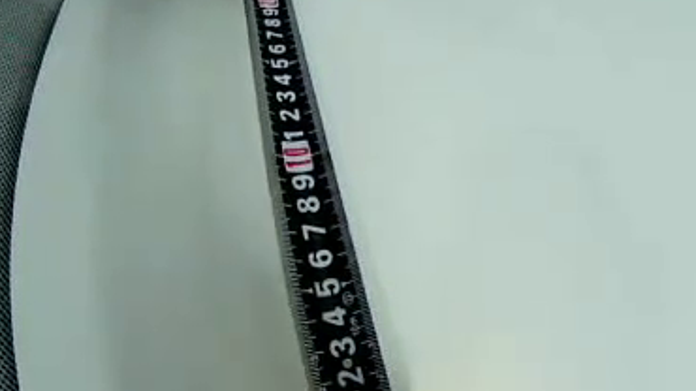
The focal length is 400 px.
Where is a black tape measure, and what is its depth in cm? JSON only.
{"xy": [337, 335], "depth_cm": 12.2}
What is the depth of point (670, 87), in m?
0.162
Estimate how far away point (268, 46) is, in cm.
16.3
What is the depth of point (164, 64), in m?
0.180
